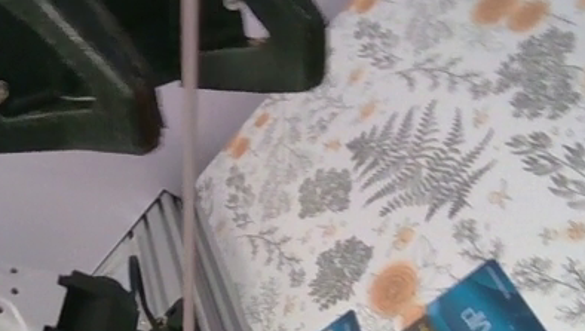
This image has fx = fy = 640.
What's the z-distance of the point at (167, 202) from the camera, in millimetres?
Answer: I'd estimate 791 millimetres.
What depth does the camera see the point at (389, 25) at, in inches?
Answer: I'd estimate 25.5 inches.
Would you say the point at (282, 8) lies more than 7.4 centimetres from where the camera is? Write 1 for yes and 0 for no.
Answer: 1
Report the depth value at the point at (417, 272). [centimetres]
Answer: It's about 45.4 centimetres away.
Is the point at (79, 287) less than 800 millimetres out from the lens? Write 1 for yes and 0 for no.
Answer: 1
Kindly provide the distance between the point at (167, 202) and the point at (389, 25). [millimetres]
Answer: Around 339 millimetres, point to point.
